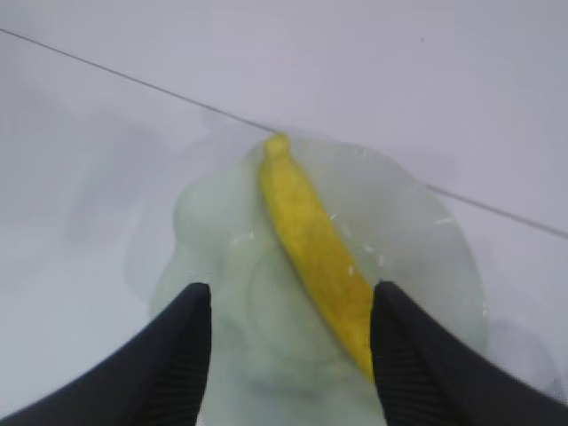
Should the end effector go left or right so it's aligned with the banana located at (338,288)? Confirmed: right.
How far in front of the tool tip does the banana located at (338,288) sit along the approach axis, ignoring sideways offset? The banana located at (338,288): 15.1 cm.
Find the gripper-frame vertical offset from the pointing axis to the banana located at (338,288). The gripper should go 8.9 cm down.
